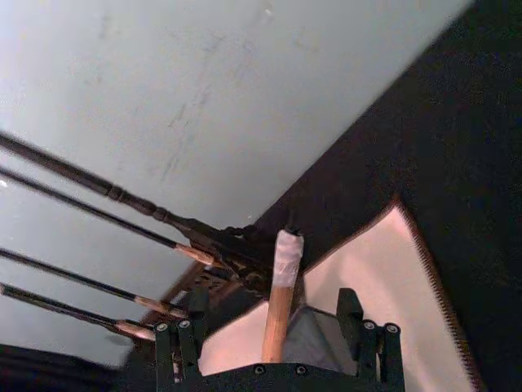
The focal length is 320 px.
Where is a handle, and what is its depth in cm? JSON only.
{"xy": [279, 314], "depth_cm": 19.0}
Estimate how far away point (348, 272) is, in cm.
28.4
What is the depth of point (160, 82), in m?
0.37
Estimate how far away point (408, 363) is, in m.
0.20
